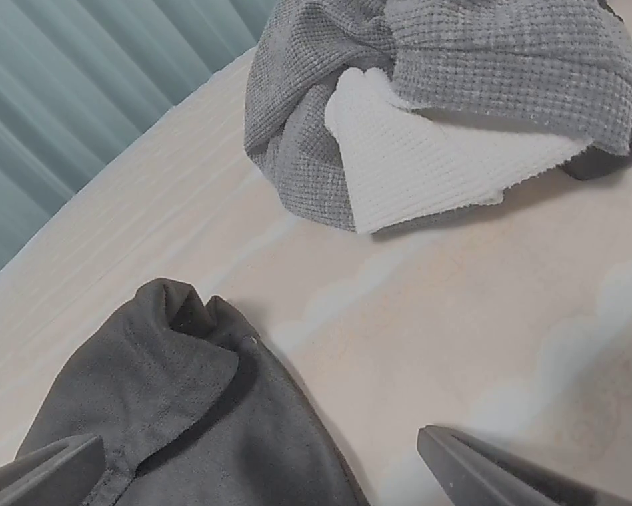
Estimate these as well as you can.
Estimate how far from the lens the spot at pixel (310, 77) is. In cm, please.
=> 18.3 cm.
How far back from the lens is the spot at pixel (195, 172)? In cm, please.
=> 36.2 cm.
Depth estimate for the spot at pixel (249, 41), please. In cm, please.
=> 114.5 cm.
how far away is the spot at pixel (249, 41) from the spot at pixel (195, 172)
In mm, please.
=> 1049 mm.
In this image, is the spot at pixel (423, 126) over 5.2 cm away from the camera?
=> Yes.
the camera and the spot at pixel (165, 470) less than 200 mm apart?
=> Yes.
